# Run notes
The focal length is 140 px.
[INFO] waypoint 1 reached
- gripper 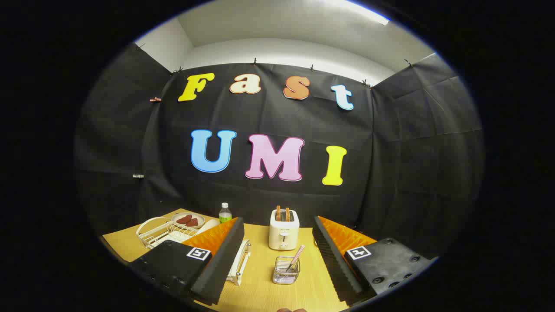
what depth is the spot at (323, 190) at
About 909 millimetres

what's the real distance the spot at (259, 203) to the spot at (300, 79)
About 1083 millimetres

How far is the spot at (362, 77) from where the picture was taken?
About 976 millimetres

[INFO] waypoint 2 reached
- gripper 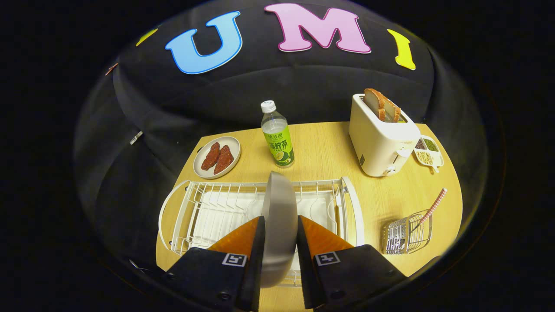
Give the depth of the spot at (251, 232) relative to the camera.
About 104 millimetres

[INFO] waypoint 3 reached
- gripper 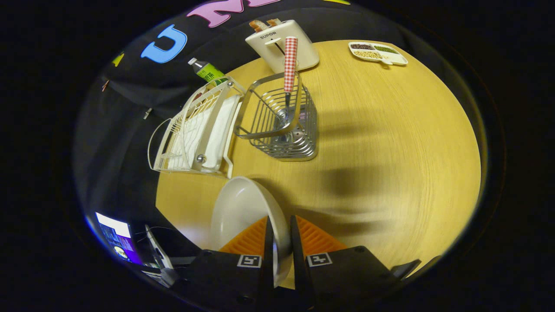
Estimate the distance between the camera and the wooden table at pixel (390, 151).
About 154 millimetres

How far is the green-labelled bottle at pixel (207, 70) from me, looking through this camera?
About 316 millimetres

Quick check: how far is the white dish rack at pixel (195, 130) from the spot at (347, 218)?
About 510 millimetres

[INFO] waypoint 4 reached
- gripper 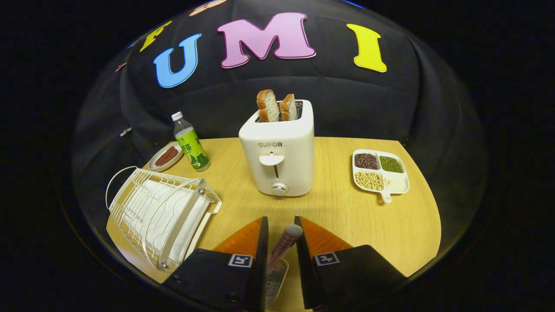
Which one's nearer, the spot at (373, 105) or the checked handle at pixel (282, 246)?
The checked handle at pixel (282, 246)

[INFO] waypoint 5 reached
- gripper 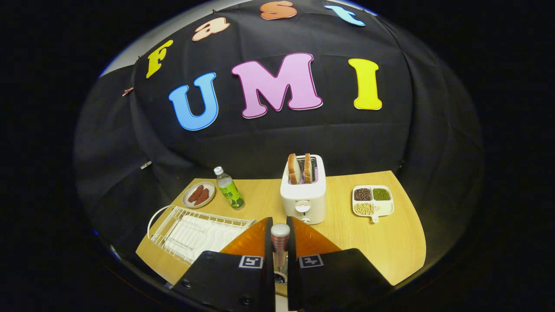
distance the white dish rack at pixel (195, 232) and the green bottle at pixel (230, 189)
About 261 millimetres

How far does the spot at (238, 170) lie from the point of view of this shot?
About 770 millimetres

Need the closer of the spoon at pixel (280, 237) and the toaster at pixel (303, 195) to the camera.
The spoon

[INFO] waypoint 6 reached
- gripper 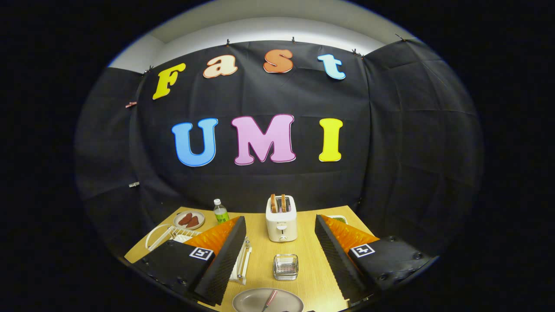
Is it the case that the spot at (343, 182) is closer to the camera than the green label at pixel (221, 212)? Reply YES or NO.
NO

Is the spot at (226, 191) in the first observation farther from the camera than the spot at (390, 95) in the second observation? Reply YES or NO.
YES

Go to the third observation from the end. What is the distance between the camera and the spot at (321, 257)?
About 65 millimetres

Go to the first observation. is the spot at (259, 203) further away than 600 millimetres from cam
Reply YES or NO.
YES

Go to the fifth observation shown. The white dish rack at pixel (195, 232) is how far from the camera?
About 413 millimetres

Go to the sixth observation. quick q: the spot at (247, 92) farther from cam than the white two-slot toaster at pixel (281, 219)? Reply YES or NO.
YES

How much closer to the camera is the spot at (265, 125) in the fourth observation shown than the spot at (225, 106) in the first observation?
644 millimetres

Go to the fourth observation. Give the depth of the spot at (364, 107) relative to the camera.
About 469 millimetres

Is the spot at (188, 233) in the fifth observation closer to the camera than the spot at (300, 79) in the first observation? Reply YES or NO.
YES

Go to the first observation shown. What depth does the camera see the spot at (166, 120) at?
About 800 millimetres

